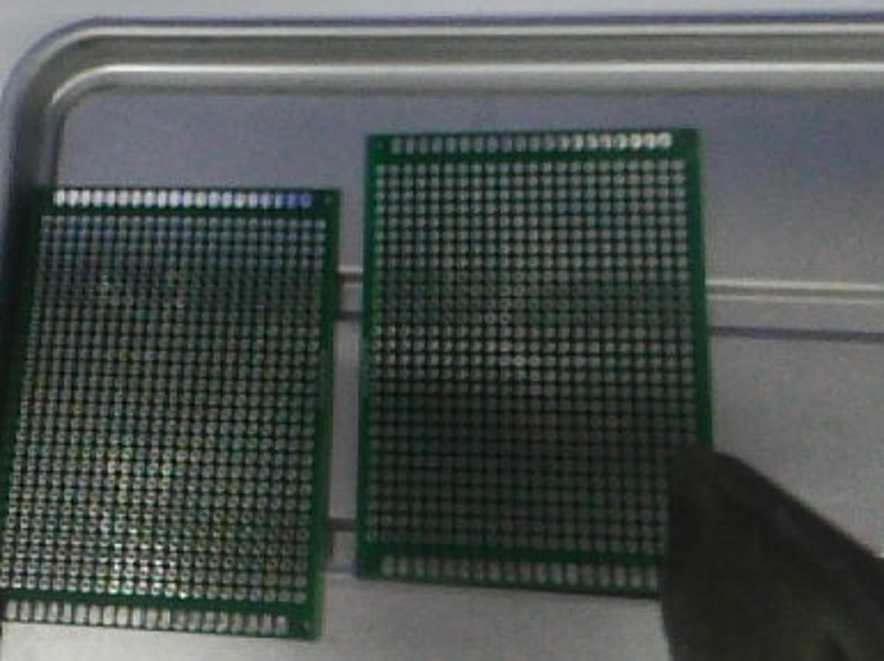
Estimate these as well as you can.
<question>In a 1x2 grid whose cells are indexed by decreasing x, which cell contains the grey metal tray at (873, 148), column 1 or column 0?</question>
<answer>Column 0.</answer>
<question>If the grey metal tray at (873, 148) were knocked straight sideways toward the farther of the photo's left and right edges, which edge would it head for, right or left?</question>
<answer>Left.</answer>
